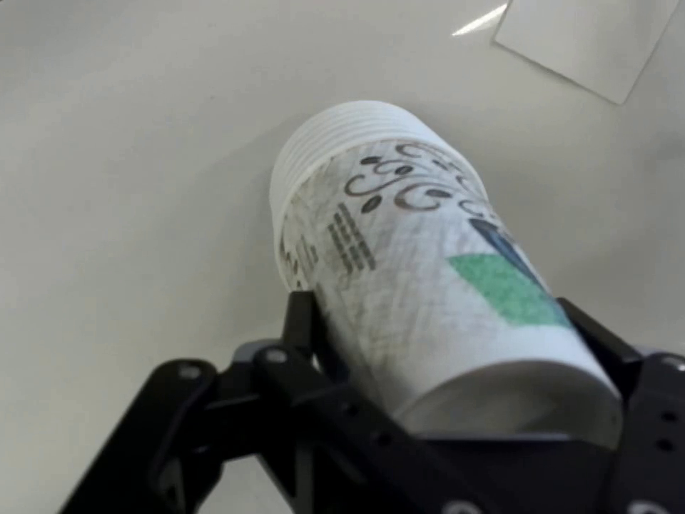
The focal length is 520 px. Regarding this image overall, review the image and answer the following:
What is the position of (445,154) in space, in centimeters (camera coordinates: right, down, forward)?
(3.8, -3.8, 19.3)

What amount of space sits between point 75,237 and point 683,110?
13.19 inches

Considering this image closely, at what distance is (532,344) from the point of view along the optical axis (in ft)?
0.351

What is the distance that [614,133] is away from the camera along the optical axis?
11.60 inches

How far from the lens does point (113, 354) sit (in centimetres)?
28.8

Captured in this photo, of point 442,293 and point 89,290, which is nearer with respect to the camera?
point 442,293

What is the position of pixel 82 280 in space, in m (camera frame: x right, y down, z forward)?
(-0.137, 0.013, 0.272)

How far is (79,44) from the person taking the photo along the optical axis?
0.779 ft

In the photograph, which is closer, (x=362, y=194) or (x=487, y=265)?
(x=487, y=265)

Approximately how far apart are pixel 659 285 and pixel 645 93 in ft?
0.390

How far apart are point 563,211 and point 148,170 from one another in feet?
0.751

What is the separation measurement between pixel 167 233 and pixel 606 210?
0.814 feet

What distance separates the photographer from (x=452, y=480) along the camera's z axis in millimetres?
75

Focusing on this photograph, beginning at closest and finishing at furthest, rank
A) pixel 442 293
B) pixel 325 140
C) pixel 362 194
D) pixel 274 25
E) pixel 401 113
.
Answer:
pixel 442 293
pixel 362 194
pixel 325 140
pixel 401 113
pixel 274 25

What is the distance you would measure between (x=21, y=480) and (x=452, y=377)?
31.2 cm

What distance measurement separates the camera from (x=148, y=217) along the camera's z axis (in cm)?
26.7

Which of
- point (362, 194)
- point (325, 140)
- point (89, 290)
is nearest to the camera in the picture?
point (362, 194)

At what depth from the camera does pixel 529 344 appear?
10.7 centimetres

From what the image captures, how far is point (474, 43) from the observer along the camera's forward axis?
0.267m

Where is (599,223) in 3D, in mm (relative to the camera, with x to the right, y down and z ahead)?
(150, -19, 311)

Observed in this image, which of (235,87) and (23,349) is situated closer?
(235,87)

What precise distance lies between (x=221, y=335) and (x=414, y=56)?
0.182 metres

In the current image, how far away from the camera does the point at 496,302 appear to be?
0.115m
